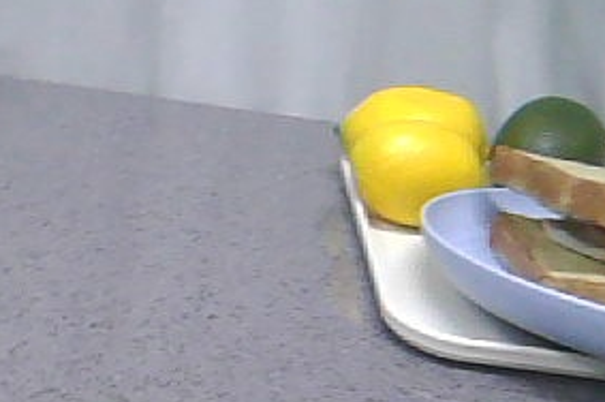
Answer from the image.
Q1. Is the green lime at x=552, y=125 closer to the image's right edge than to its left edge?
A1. yes

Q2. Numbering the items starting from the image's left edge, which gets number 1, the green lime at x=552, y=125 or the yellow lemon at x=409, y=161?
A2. the yellow lemon

